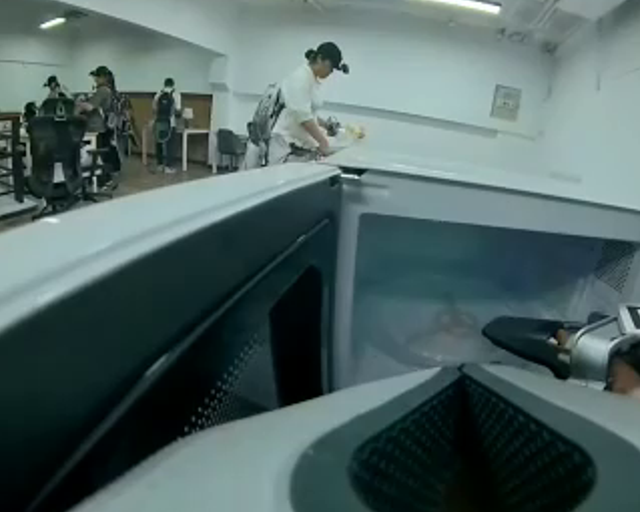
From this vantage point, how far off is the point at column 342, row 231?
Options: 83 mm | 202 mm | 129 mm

202 mm

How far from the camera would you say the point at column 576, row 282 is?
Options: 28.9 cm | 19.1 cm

28.9 cm

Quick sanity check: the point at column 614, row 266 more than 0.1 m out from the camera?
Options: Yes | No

Yes

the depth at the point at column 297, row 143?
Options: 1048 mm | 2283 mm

2283 mm

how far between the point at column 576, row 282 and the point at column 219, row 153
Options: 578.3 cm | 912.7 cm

578.3 cm

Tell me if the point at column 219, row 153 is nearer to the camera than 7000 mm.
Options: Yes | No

Yes

